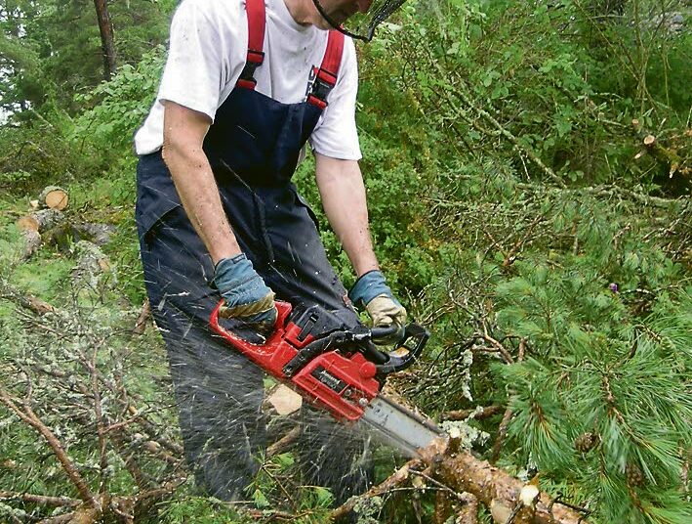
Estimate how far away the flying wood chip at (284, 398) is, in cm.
315.6
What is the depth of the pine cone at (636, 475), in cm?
141.9
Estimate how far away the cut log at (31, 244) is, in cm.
648.0
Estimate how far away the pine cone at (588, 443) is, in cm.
172.9
